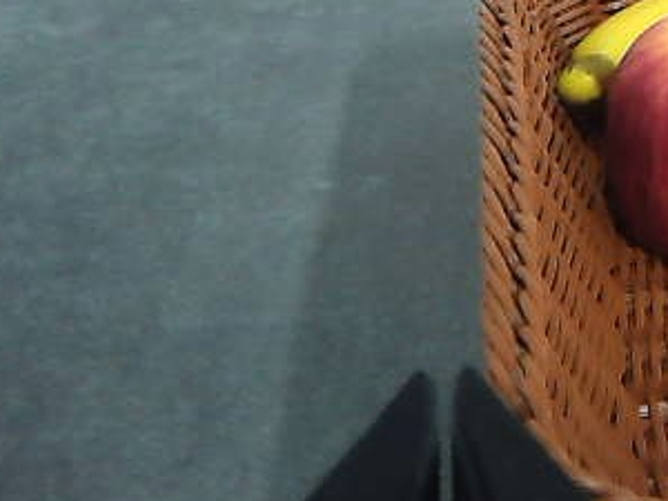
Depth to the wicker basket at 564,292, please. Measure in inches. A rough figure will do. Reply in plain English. The estimated depth of the wicker basket at 564,292 from the camera is 9 inches.
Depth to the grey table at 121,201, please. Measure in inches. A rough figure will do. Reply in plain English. The estimated depth of the grey table at 121,201 from the camera is 15 inches.
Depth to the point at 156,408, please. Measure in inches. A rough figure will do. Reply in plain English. The estimated depth of the point at 156,408 from the camera is 12 inches.
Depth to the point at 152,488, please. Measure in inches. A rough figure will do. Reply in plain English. The estimated depth of the point at 152,488 from the camera is 11 inches.
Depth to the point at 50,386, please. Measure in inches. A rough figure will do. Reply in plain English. The estimated depth of the point at 50,386 from the camera is 12 inches.
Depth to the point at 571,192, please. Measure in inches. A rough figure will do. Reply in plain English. The estimated depth of the point at 571,192 from the camera is 11 inches.
